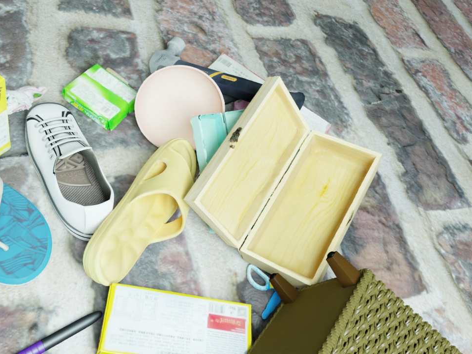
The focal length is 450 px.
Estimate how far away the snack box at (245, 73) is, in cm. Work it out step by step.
Opposite edges: (215, 59), (330, 128)
Real size across the line of sight ≈ 27.3 cm
Apparent size = sqrt((330 - 215)^2 + (128 - 59)^2) = 134 px
Depth = focal length * real size / apparent size = 450 * 27.3 / 134 = 91.7 cm
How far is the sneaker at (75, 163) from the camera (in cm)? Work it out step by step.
Opposite edges: (35, 105), (96, 229)
Real size across the line of sight ≈ 20.6 cm
Apparent size = sqrt((96 - 35)^2 + (229 - 105)^2) = 138 px
Depth = focal length * real size / apparent size = 450 * 20.6 / 138 = 67.2 cm
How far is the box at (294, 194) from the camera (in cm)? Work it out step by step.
Opposite edges: (335, 138), (248, 262)
Real size across the line of sight ≈ 23.7 cm
Apparent size = sqrt((335 - 248)^2 + (262 - 138)^2) = 151 px
Depth = focal length * real size / apparent size = 450 * 23.7 / 151 = 70.6 cm
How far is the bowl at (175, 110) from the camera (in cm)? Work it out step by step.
Opposite edges: (134, 105), (225, 105)
Real size across the line of sight ≈ 16.0 cm
Apparent size = 225 - 134 = 91 px
Depth = focal length * real size / apparent size = 450 * 16.0 / 91 = 79.1 cm
